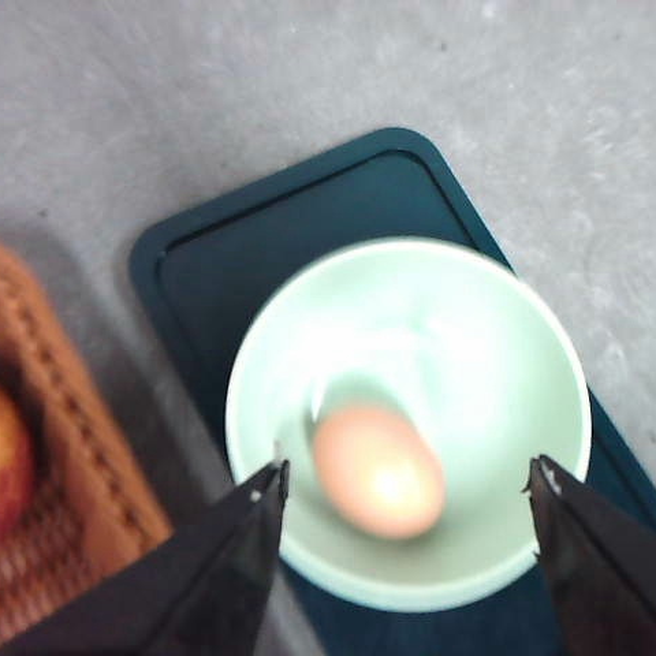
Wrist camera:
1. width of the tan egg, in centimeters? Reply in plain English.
Close to 6.6 cm.
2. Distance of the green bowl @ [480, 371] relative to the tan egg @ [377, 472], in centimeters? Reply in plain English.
Straight line: 7.0 cm.
